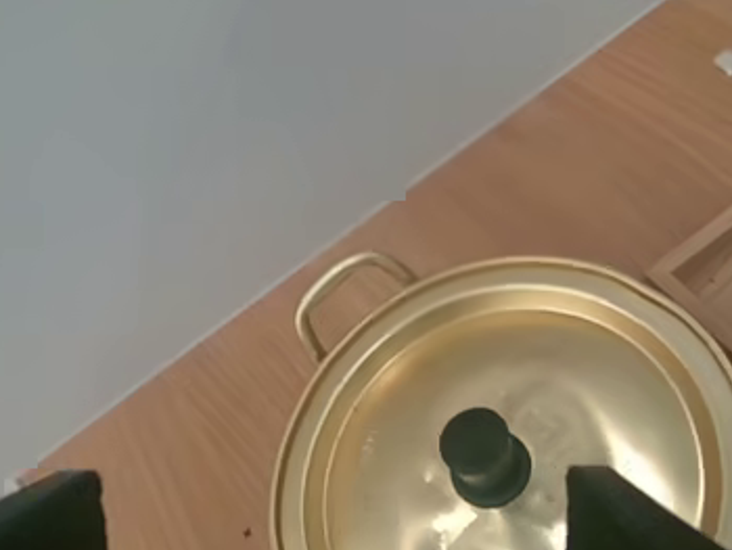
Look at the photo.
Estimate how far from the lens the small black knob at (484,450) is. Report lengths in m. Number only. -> 0.251
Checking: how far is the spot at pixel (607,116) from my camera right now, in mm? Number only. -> 438
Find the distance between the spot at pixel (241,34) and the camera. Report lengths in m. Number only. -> 0.358
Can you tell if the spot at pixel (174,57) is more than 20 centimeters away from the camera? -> Yep
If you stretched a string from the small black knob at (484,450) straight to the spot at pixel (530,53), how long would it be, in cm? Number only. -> 27.0
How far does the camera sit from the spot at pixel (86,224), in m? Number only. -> 0.379
